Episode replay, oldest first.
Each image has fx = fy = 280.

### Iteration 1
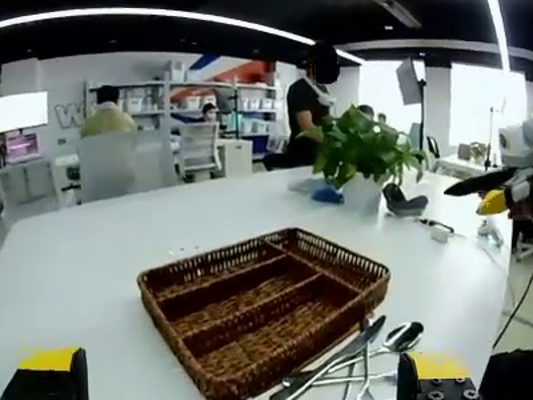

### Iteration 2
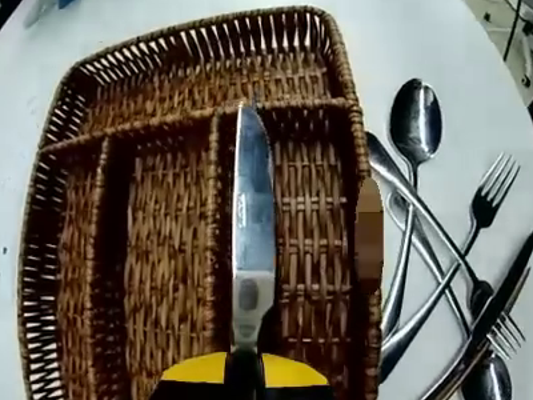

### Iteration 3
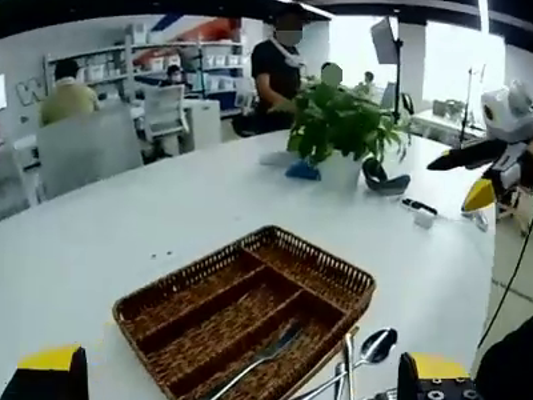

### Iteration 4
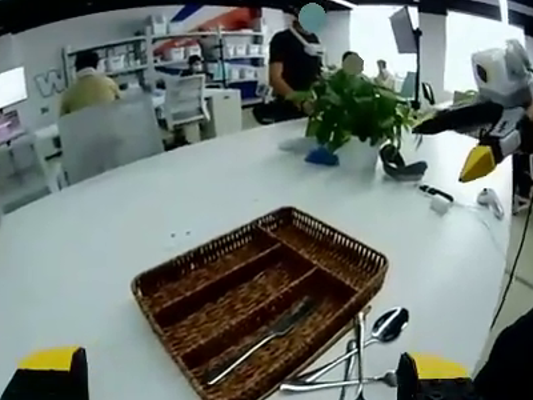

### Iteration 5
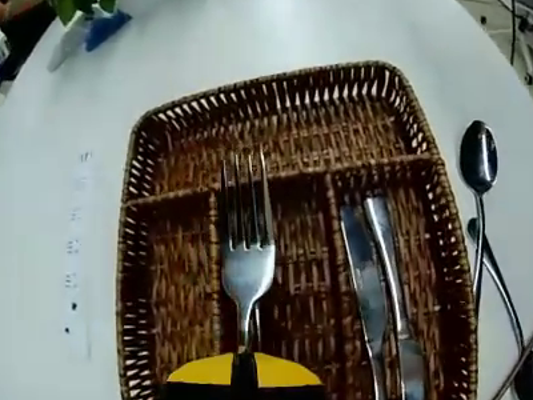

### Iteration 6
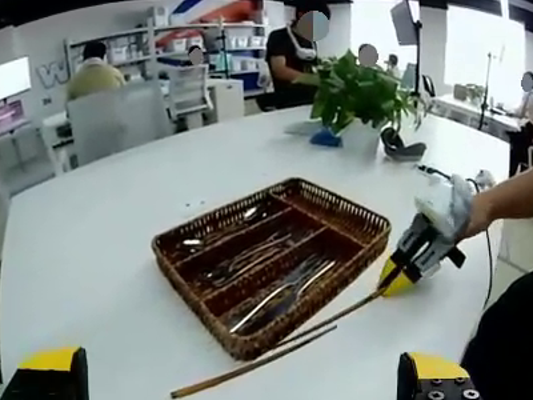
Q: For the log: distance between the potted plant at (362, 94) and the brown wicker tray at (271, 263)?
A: 0.6 metres
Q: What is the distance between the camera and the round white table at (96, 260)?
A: 0.5 metres
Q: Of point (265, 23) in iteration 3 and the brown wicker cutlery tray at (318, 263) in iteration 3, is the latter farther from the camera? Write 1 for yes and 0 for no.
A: 0
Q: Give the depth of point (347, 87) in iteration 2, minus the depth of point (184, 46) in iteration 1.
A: -4.4 metres
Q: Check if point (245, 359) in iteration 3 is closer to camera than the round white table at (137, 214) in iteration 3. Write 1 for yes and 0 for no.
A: 1
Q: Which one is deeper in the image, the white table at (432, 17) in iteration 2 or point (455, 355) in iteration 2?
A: the white table at (432, 17) in iteration 2
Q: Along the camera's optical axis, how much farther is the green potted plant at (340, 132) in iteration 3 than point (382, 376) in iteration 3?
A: 0.4 metres
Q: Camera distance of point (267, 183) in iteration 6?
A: 0.7 metres
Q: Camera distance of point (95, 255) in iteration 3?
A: 0.5 metres
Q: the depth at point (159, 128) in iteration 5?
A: 0.3 metres
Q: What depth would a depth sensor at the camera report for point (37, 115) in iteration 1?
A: 2.0 metres
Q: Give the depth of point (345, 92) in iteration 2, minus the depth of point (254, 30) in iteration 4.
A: -4.9 metres
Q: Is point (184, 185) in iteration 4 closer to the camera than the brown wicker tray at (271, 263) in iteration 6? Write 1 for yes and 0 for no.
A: 0
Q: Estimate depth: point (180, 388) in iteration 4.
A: 0.3 metres
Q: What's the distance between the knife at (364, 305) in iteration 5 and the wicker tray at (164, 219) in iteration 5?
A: 0.2 metres
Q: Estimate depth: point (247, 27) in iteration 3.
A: 5.2 metres
